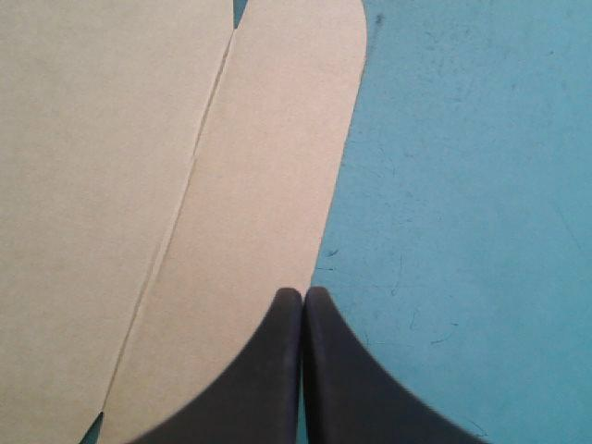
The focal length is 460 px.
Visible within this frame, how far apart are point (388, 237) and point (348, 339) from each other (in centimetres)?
22.0

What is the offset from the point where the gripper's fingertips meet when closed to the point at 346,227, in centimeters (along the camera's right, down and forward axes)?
(3.3, -1.4, 18.4)

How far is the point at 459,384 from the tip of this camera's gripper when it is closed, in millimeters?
204

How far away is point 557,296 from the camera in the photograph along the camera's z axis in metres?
0.298

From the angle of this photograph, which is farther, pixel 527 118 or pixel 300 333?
pixel 527 118

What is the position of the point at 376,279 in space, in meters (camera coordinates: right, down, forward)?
(0.053, 0.052, 0.297)

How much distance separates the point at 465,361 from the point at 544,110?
18.7 cm

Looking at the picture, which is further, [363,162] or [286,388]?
[363,162]

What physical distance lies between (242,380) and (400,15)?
337 millimetres

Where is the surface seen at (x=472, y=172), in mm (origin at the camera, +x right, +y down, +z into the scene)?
(123, -19, 319)

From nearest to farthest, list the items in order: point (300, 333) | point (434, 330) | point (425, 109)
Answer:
point (300, 333)
point (434, 330)
point (425, 109)

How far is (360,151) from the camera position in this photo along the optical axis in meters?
0.321

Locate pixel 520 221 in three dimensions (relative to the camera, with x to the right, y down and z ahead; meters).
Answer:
(0.152, 0.014, 0.311)

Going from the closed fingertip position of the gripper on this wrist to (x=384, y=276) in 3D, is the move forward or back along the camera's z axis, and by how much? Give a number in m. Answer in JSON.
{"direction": "forward", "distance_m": 0.176}

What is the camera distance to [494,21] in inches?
13.86

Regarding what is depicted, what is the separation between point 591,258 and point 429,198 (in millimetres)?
112

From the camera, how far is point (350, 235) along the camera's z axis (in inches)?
12.00

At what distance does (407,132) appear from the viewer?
1.070 feet

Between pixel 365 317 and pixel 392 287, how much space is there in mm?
26

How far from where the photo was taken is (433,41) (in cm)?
34.6

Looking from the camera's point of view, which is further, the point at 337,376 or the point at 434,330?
the point at 434,330

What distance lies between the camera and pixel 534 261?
304 mm

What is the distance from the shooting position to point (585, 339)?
29.2cm

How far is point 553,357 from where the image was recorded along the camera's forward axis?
28.8cm

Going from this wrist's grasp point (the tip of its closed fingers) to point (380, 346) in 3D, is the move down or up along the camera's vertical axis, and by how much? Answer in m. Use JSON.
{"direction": "down", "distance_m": 0.059}

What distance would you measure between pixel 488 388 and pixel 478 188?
0.422ft

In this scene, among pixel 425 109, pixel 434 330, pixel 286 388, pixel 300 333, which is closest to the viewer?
pixel 286 388
